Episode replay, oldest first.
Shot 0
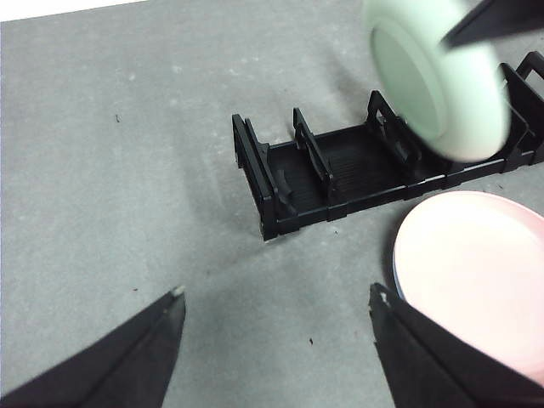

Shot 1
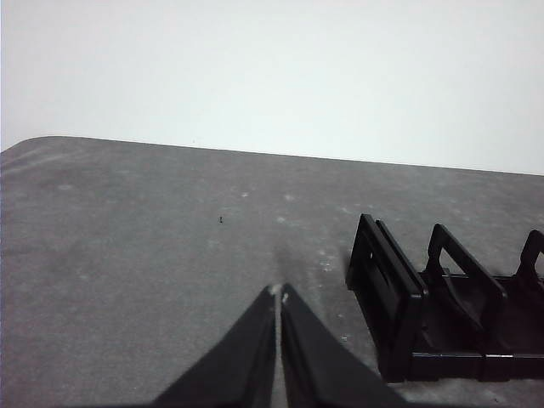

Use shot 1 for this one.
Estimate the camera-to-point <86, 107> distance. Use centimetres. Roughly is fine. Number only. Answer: 68
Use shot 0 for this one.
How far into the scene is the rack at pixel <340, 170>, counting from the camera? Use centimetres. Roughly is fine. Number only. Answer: 47
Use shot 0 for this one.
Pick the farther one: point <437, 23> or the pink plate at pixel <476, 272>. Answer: pink plate at pixel <476, 272>
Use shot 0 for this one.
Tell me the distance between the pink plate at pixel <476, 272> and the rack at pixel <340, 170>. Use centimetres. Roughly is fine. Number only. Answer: 18
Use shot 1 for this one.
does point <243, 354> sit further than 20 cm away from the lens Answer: no
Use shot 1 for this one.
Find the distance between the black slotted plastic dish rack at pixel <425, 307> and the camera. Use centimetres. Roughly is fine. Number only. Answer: 26
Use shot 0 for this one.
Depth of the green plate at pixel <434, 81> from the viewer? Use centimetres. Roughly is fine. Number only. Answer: 27
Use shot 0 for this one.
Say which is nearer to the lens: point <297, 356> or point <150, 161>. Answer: point <297, 356>
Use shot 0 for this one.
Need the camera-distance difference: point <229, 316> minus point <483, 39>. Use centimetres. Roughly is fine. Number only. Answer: 15
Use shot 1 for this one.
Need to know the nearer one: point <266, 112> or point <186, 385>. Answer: point <186, 385>
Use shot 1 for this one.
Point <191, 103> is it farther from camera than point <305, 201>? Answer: yes
